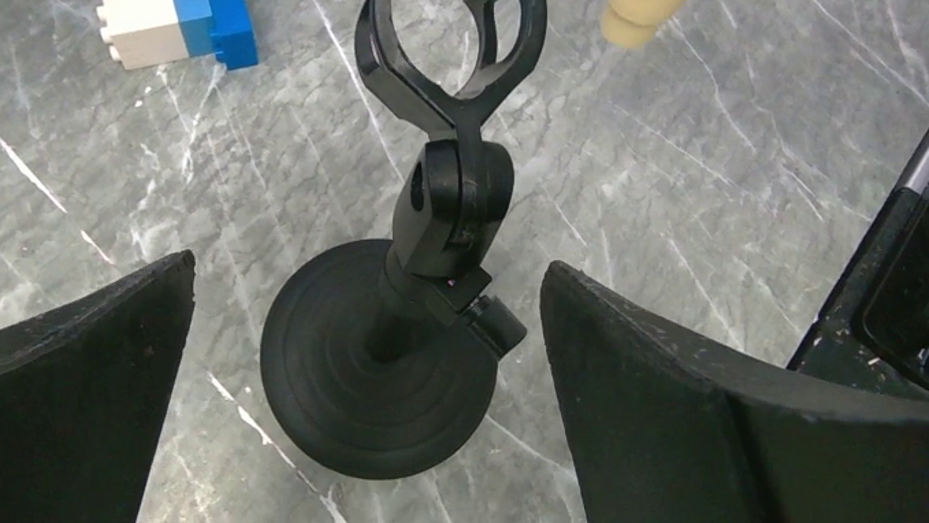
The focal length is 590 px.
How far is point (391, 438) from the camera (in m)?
0.266
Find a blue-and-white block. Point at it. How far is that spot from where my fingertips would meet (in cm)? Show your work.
Where the fingertips would meet: at (366, 269), depth ≈ 14.9 cm
Blue-and-white block: at (173, 21), depth ≈ 33.2 cm
Forward = object depth - fingertip depth = 33.2 - 14.9 = 18.3 cm
Right of the fingertips ≈ -11.7 cm
Down from the fingertips ≈ -11.8 cm
Straight-line distance = √(forward² + right² + down²) = √(18.3² + (-11.7)² + (-11.8)²) = 24.7 cm
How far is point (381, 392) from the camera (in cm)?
27.1
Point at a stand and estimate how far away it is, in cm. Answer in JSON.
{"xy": [386, 342], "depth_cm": 25.1}
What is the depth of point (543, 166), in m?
0.351
